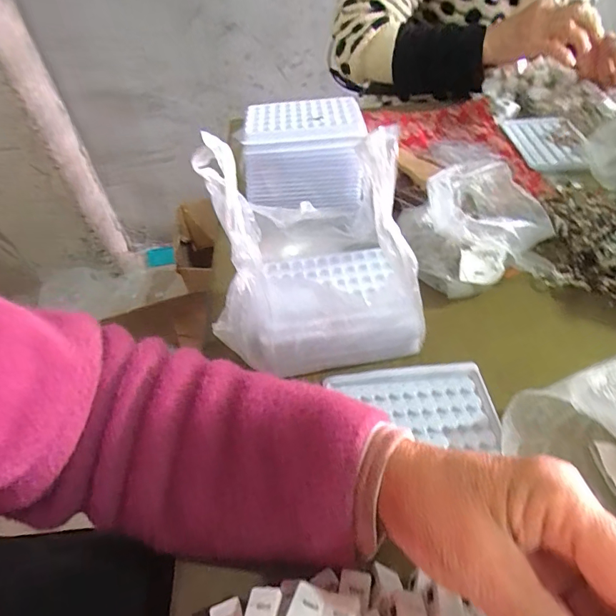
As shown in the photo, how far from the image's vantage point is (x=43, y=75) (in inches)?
43.72

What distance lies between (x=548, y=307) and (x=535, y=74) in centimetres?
48.0

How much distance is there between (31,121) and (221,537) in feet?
4.208

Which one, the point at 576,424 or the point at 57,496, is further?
the point at 576,424

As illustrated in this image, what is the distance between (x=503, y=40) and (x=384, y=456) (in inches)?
27.04

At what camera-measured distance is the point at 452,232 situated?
0.376 meters

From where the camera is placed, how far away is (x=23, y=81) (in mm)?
1078

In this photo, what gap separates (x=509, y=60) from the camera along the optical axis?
2.197 feet

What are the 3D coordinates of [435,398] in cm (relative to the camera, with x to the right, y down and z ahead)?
(10.2, 7.3, 34.5)

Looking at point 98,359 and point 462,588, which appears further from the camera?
point 98,359

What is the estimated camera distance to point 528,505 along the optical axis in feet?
0.561

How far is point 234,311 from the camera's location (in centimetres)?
34.4

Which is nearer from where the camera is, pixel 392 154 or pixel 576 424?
pixel 392 154

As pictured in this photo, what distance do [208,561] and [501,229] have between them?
0.341 metres

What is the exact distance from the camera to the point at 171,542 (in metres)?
0.266

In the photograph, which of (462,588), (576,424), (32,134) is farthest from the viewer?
(32,134)

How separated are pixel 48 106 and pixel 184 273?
0.588 m

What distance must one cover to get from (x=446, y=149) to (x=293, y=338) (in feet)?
1.365

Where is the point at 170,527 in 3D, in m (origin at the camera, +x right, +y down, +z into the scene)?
(-0.083, 0.133, 0.260)

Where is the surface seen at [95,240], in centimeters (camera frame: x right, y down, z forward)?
(-69.7, -22.1, 140.9)

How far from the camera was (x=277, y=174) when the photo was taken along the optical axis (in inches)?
17.89

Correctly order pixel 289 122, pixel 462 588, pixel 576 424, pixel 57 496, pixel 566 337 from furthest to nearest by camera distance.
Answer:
1. pixel 289 122
2. pixel 566 337
3. pixel 576 424
4. pixel 57 496
5. pixel 462 588

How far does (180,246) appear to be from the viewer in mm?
1244
